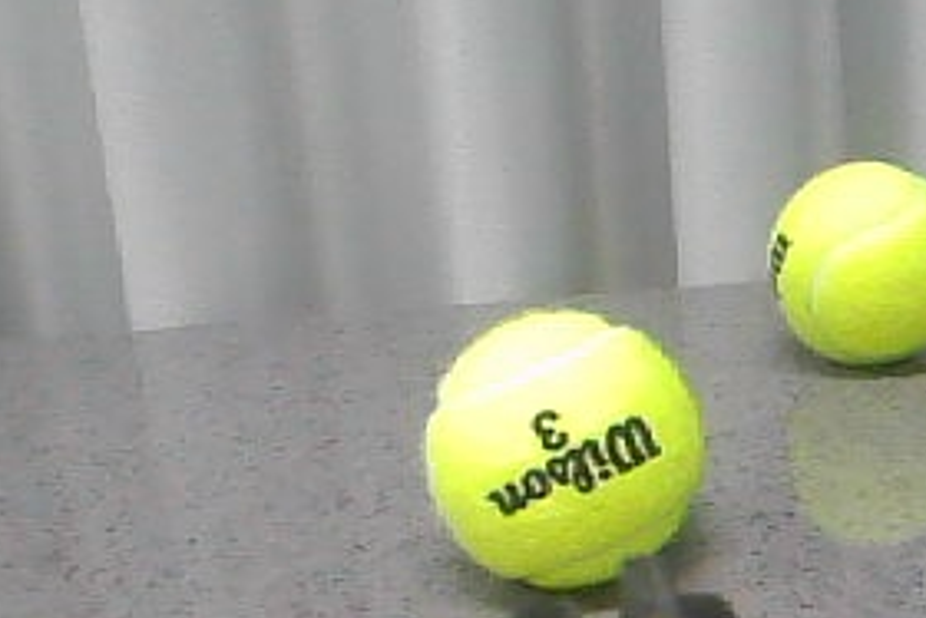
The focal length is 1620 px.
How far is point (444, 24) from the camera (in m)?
0.64
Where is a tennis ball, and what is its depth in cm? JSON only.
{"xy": [567, 424], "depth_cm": 37.2}
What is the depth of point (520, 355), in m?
0.39
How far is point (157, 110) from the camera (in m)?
0.65
